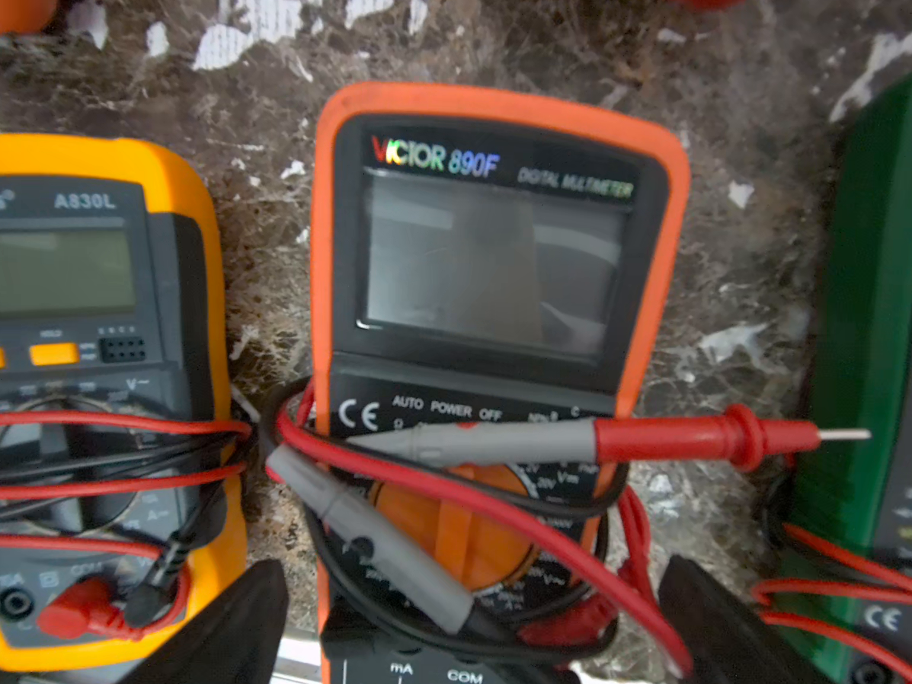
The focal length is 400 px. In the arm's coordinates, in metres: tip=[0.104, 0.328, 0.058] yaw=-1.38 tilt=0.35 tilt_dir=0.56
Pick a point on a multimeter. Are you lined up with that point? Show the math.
Multimeter: at (67, 262)
Where the gripper would land: (473, 584)
Offset right in the picture ≈ -0.110 m
Offset up in the picture ≈ 0.071 m
Picture right, in the arm's axes = (cos(yaw), sin(yaw)) = (cos(-1.38), sin(-1.38)) = (0.190, -0.982)
Picture up, in the arm's axes = (-sin(yaw), cos(yaw)) = (0.982, 0.190)
Move = offset right × picture right + offset up × picture up = -0.110 × (0.190, -0.982) + 0.071 × (0.982, 0.190) = (0.049, 0.122) m
Target = tip + move = (0.104, 0.328) + (0.049, 0.122) = (0.153, 0.450) m
Length of the move = √(0.049² + 0.122²) = 0.131 m
Lined up (within 0.02 m)? 0.131 ≥ 0.02, so no
